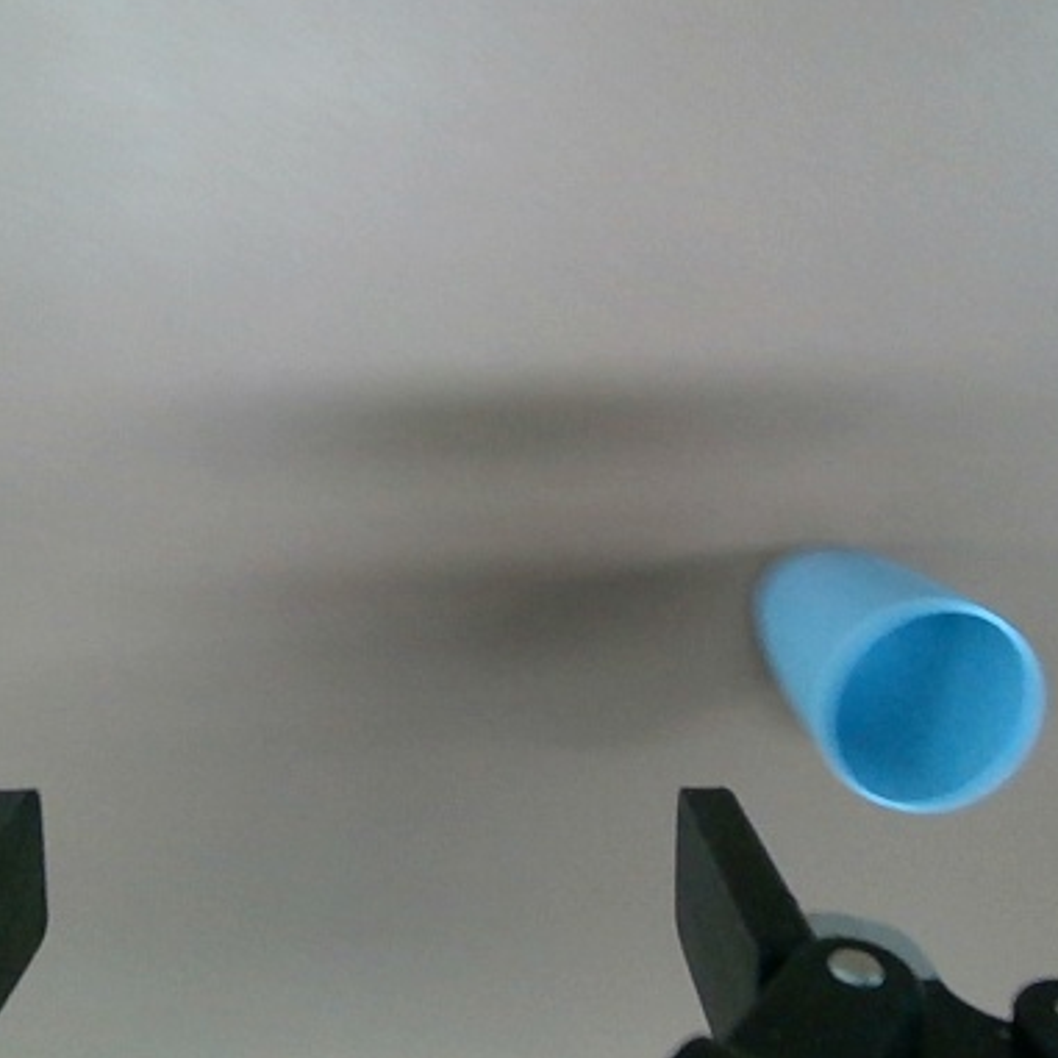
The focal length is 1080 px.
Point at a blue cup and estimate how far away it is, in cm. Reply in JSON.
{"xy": [931, 673], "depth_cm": 43.2}
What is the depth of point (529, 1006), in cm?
51.4
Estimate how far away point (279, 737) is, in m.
0.481
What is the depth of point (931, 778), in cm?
39.5
